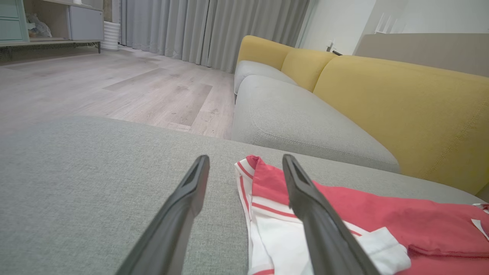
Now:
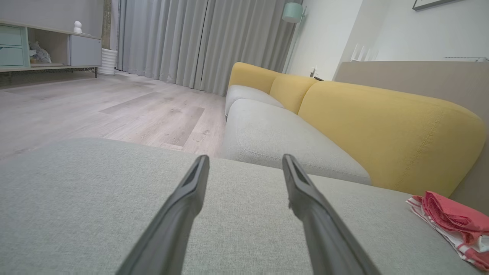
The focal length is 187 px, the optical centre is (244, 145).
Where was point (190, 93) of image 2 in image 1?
[197, 69]
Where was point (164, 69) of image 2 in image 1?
[169, 44]
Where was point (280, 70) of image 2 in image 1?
[293, 44]
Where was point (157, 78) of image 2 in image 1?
[162, 53]
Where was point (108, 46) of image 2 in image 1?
[110, 19]
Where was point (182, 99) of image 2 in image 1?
[188, 75]
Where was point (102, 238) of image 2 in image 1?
[85, 262]
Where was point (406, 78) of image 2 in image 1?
[441, 53]
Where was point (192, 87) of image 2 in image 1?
[199, 63]
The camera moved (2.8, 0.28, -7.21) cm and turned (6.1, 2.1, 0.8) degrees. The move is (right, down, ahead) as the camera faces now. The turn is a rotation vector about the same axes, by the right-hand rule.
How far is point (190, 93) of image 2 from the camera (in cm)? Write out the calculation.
In image 1: (197, 69)
Lens distortion: small
Corrected for the turn = (197, 69) rotated by (-6.1, -2.1, -0.8) degrees = (191, 91)
Shift in y = 91 - 93 = -2 px, too small to triangulate
Estimated depth ~ 303.6 cm
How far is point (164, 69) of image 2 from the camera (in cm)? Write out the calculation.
In image 1: (169, 44)
Lens distortion: small
Corrected for the turn = (169, 44) rotated by (-6.1, -2.1, -0.8) degrees = (164, 68)
Shift in y = 68 - 69 = -1 px, too small to triangulate
Estimated depth ~ 334.9 cm
